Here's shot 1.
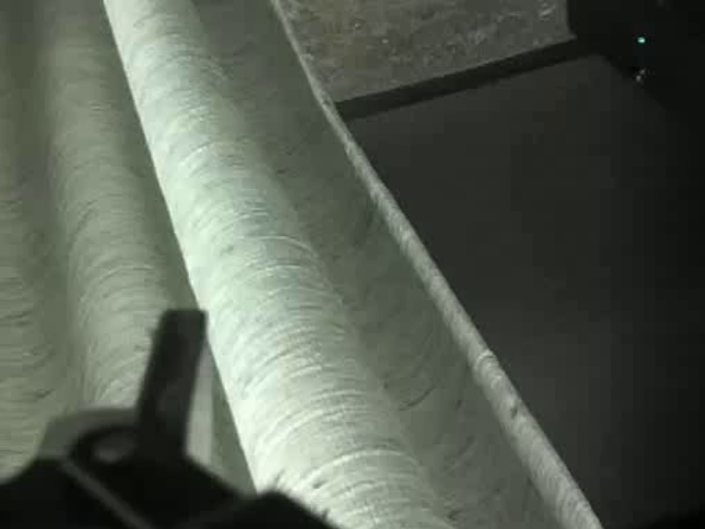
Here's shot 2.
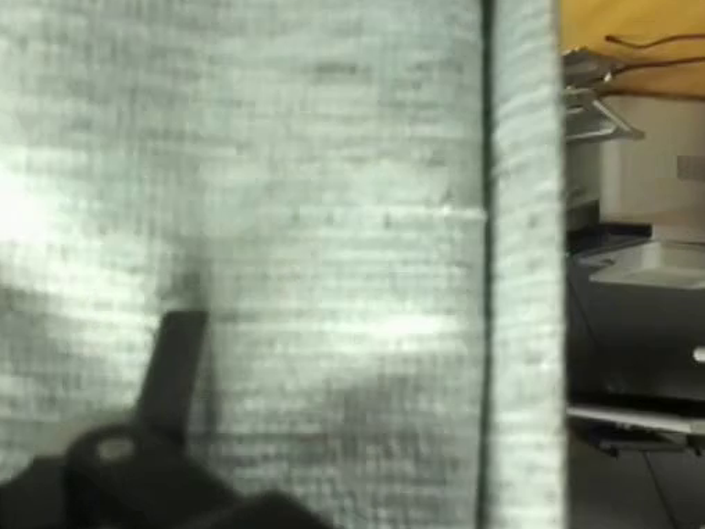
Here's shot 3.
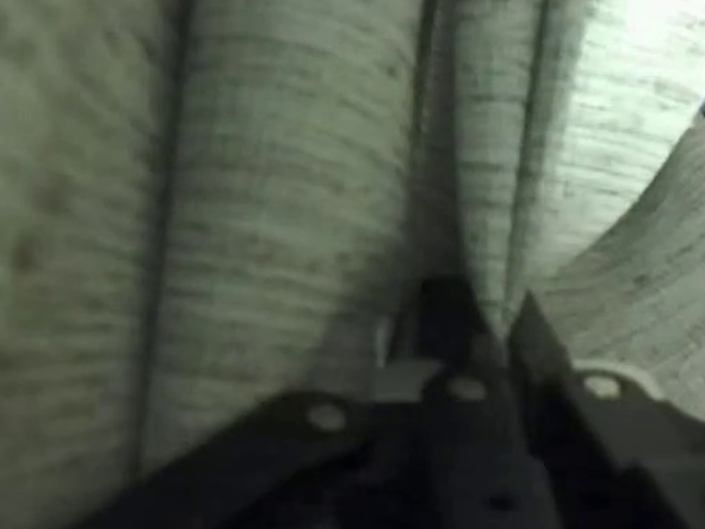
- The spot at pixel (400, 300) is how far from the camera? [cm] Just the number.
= 15.7
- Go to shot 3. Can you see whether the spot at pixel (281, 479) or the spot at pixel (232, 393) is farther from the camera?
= spot at pixel (232, 393)
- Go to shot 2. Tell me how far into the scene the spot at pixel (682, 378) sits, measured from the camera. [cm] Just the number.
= 235.3
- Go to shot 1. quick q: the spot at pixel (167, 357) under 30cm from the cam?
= Yes.
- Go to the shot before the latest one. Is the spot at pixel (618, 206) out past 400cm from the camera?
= No.
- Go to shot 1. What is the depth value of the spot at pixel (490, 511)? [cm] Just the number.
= 37.6
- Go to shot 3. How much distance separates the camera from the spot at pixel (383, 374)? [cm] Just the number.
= 13.9
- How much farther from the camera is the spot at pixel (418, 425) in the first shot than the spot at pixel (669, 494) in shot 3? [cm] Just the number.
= 31.6
